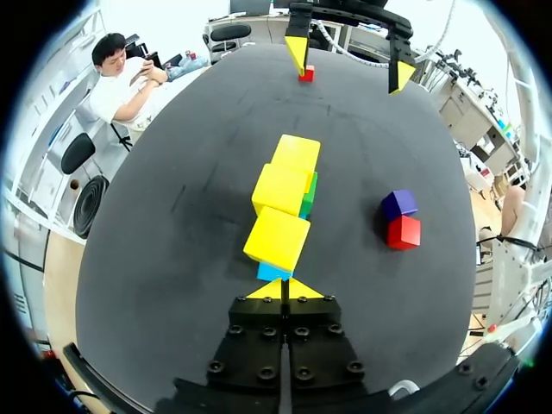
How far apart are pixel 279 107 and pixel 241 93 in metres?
0.096

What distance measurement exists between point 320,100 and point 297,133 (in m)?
0.110

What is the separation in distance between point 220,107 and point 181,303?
31.6 cm

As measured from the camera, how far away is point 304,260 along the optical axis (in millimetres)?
184

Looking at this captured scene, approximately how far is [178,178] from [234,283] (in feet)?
0.529

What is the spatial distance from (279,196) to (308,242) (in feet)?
0.311

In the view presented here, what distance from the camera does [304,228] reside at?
0.104 metres

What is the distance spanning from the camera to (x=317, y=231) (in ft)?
0.645

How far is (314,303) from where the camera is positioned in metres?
0.076

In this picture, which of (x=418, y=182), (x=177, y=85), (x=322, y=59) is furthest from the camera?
(x=177, y=85)

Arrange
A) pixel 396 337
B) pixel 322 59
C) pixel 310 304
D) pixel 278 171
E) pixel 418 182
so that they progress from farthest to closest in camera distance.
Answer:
pixel 322 59 → pixel 418 182 → pixel 396 337 → pixel 278 171 → pixel 310 304

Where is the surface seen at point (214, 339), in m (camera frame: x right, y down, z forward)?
(-0.074, 0.136, 0.146)

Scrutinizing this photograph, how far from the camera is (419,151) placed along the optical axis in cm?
25.7

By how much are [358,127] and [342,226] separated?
0.183 meters

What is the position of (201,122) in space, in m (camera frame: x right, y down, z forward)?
(-0.144, -0.154, 0.264)

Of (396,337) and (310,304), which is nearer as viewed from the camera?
(310,304)

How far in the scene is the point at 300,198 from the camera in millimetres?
112

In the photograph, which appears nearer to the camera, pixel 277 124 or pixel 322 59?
pixel 277 124

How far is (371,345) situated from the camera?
0.476ft

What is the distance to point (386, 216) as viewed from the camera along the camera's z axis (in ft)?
0.668

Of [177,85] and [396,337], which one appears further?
[177,85]

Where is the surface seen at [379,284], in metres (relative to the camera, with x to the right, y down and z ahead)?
(0.107, 0.083, 0.174)

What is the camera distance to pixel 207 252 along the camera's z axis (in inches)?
7.24
